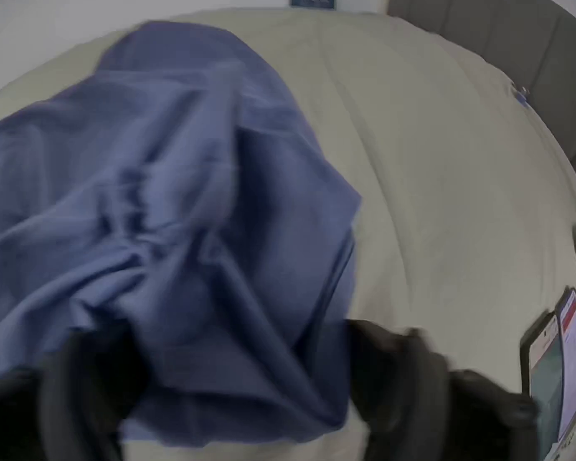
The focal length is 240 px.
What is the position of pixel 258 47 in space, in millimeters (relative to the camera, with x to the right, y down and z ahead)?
(-27, -231, 239)

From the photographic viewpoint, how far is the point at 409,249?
12.8 centimetres

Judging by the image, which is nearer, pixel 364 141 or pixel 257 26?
pixel 364 141

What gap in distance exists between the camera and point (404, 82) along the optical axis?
0.770ft

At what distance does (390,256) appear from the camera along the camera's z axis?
0.406 feet

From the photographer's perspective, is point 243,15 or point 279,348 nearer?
point 279,348

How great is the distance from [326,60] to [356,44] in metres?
0.12

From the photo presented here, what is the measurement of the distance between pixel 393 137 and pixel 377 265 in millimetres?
114

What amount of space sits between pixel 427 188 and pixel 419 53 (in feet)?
1.23

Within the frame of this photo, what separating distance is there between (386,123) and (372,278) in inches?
5.42

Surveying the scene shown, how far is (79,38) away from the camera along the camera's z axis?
36.5 centimetres

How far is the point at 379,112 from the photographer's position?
0.619 ft

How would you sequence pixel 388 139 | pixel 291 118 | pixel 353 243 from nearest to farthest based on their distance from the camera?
1. pixel 353 243
2. pixel 291 118
3. pixel 388 139

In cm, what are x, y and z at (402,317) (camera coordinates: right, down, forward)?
(5.9, 4.4, 10.9)

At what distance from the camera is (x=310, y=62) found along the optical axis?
22.4 centimetres

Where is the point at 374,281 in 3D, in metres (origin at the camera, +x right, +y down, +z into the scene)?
(0.044, 0.026, 0.116)

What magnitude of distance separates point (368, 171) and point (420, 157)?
2.30 inches

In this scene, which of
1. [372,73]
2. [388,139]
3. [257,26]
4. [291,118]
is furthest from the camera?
[257,26]

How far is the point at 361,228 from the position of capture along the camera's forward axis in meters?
0.13

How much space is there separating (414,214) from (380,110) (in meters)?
0.11

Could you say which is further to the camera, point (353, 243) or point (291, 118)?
point (291, 118)

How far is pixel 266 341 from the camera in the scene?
0.07 m

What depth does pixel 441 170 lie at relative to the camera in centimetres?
16.5
